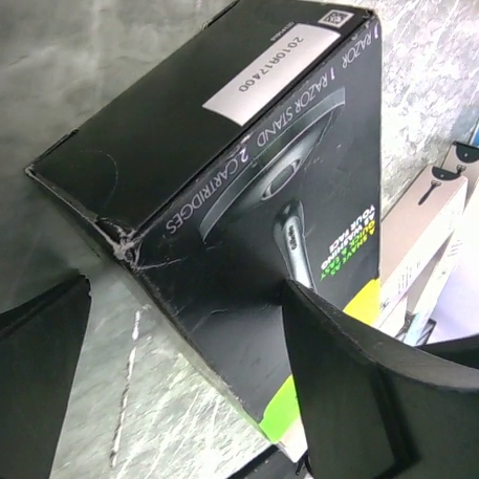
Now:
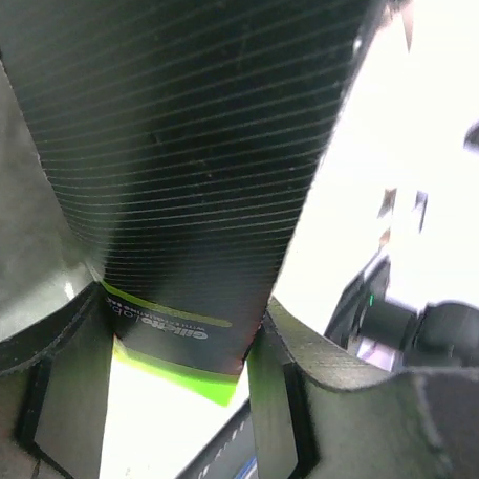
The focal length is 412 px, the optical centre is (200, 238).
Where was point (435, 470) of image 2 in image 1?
on the gripper
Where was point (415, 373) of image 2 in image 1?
on the gripper
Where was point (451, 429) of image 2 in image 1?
on the gripper
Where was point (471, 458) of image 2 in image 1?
on the gripper
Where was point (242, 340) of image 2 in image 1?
on the gripper
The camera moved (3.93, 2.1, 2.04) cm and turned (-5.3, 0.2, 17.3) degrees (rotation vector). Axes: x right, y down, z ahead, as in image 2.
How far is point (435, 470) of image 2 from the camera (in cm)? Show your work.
Same point in image 1: it moves with the camera, so can't triangulate
Depth by eye ≈ 2.9 cm
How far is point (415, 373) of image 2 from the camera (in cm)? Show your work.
Same point in image 1: it moves with the camera, so can't triangulate
Depth by eye ≈ 3.4 cm
